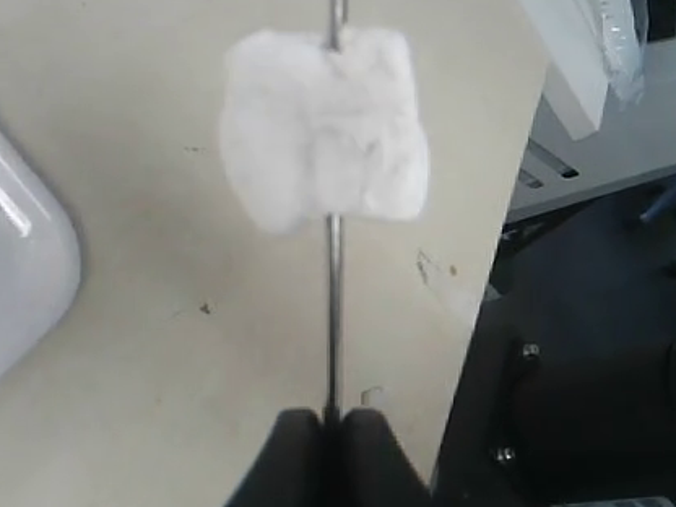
- When you look at this picture and think about how far things are from the camera, which would you say is nearer, the spot at <502, 36> or the spot at <535, 137>?
- The spot at <502, 36>.
- Along the viewing direction, how far away is the spot at <600, 429>?
- 39.1 centimeters.
- Please tell me the depth of the spot at <57, 238> as seen from the camera.
- 27.6 centimeters.
- Is the camera more than 20 centimeters away from the spot at <532, 428>? True or false?
- True.
